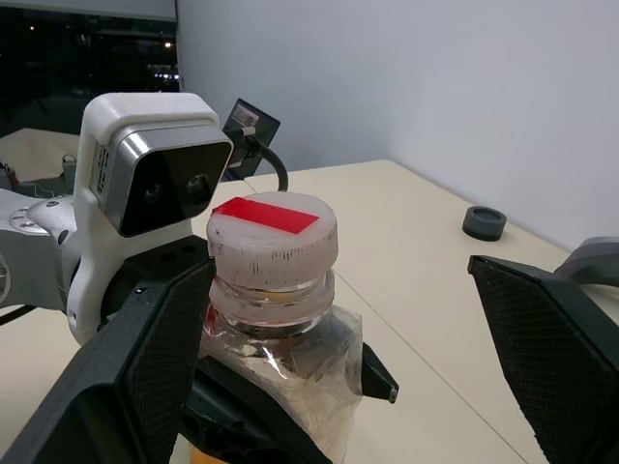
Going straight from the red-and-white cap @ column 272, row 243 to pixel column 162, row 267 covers 64 mm.
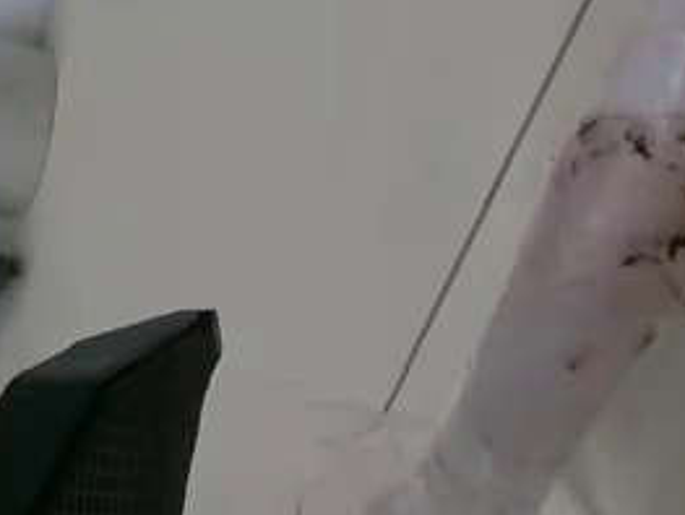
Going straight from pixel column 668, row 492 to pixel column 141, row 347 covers 77 mm.
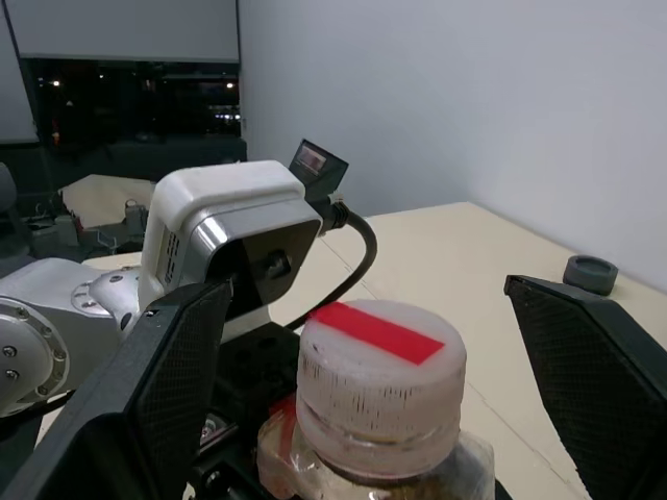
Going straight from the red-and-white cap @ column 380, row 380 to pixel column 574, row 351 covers 37 mm.
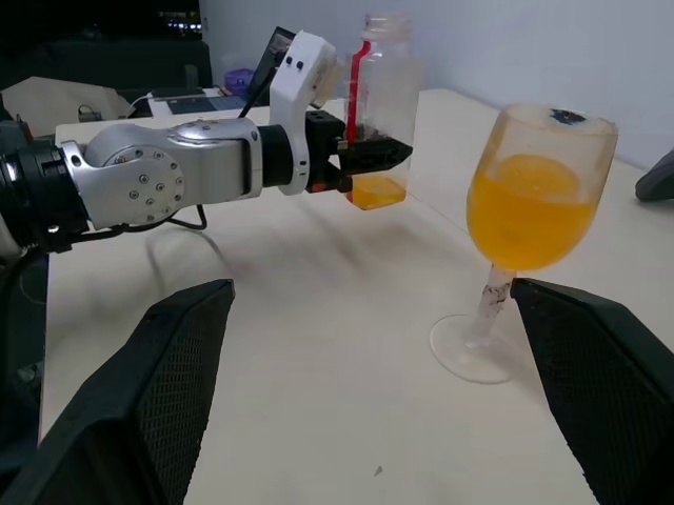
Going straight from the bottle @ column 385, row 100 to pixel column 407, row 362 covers 210 mm.
